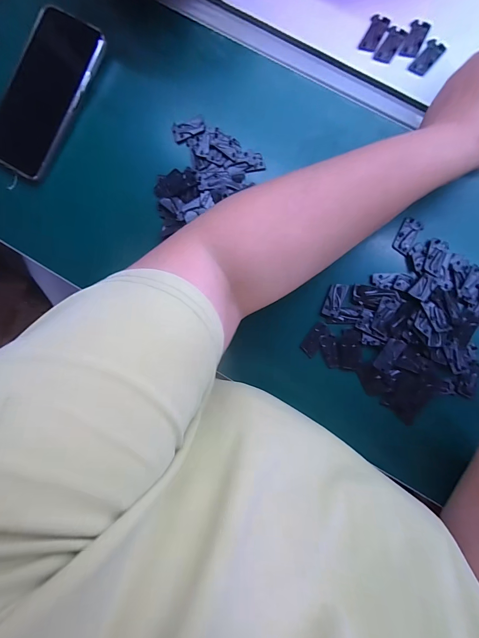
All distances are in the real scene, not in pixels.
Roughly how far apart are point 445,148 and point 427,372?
0.629ft

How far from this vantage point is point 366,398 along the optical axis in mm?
310

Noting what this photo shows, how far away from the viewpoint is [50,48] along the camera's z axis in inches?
13.03

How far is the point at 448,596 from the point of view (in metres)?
0.188

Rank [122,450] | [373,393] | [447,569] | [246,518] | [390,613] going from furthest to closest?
[373,393] > [447,569] > [390,613] > [246,518] > [122,450]

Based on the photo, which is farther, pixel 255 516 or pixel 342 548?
pixel 342 548

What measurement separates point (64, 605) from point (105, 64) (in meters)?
0.440

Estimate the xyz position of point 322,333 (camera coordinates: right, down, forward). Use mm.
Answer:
(83, 15, 313)

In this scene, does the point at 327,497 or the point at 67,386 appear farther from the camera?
the point at 327,497

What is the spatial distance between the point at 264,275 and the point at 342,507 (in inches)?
6.35

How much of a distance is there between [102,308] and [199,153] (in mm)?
228

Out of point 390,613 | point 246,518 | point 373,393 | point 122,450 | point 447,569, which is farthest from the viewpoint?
point 373,393

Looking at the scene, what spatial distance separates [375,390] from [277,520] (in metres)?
0.182

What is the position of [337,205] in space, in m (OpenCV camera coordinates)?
(0.065, -0.076, 0.210)

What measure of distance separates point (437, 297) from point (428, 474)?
172mm

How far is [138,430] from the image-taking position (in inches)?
5.10

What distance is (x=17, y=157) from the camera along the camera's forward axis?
0.362 metres

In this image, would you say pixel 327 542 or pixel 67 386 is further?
pixel 327 542

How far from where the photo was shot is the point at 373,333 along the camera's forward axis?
0.303m

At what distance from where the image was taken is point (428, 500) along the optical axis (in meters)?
0.302

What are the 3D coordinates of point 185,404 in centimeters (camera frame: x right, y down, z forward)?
(-2.8, 4.3, 15.9)

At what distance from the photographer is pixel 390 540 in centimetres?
20.3

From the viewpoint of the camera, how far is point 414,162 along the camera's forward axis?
208 millimetres
